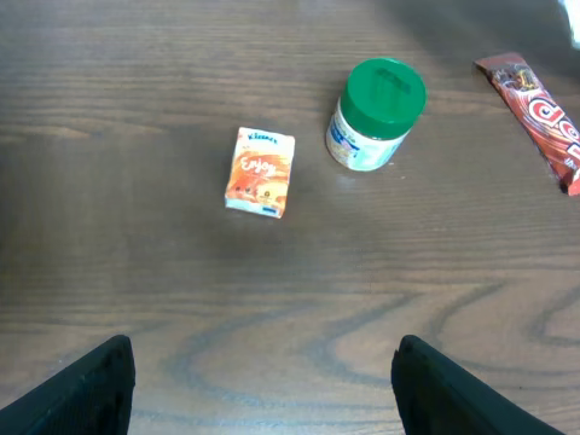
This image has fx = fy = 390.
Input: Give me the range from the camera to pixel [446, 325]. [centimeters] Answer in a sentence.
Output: The range from the camera to pixel [446, 325] is 34.1 centimeters.
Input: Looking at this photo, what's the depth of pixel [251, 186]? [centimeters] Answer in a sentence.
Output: The distance between the lens and pixel [251, 186] is 33.4 centimeters.
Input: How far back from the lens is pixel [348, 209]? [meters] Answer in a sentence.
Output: From where the picture was taken, pixel [348, 209] is about 0.370 meters away.
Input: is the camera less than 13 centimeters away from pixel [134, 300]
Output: no
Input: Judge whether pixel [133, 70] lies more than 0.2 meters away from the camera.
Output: yes
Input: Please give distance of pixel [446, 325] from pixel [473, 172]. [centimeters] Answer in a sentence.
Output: Taking depth into account, pixel [446, 325] and pixel [473, 172] are 15.8 centimeters apart.
